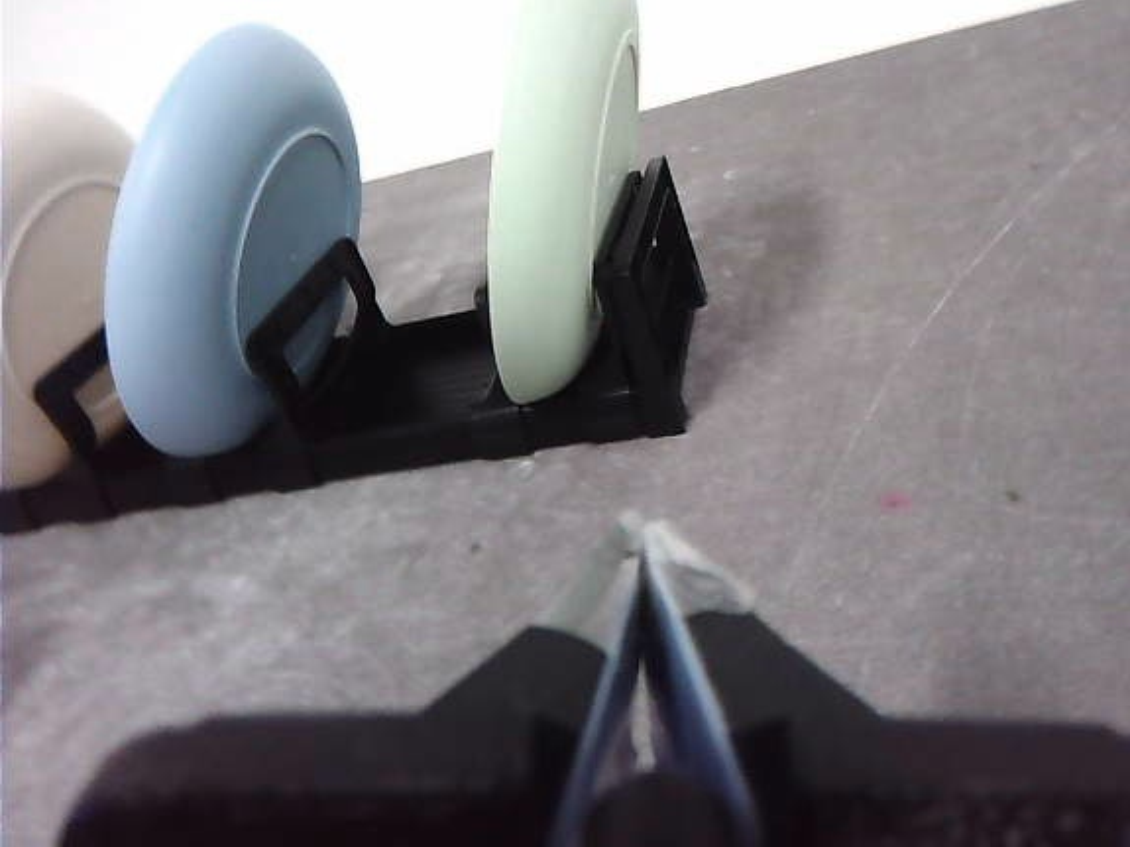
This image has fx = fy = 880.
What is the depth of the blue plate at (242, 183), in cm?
38.0
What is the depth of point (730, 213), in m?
0.53
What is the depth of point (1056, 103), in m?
0.52
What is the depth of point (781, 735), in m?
0.06
